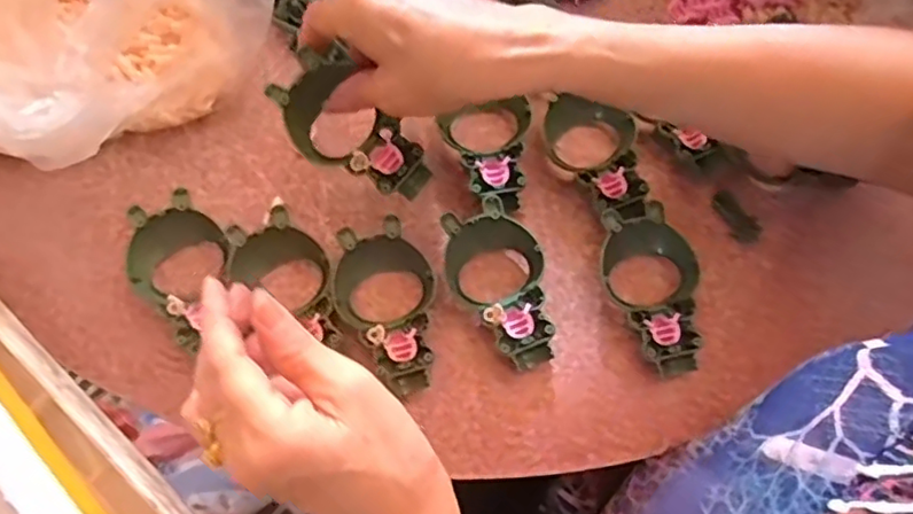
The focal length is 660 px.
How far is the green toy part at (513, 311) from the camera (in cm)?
40.4
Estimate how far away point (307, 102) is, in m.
0.377
